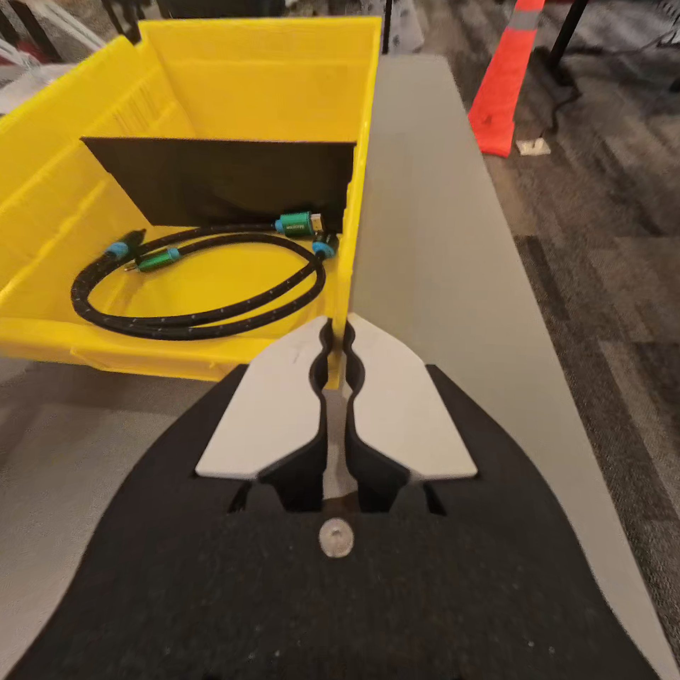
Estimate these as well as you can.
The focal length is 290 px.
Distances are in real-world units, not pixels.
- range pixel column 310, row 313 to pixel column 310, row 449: 140 mm
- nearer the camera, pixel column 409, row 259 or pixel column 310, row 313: pixel column 310, row 313
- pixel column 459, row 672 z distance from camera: 37 mm
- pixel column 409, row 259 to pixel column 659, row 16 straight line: 4208 mm
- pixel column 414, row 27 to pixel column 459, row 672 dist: 2421 mm
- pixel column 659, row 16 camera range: 2343 mm
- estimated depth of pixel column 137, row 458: 166 mm
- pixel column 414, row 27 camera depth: 1603 mm
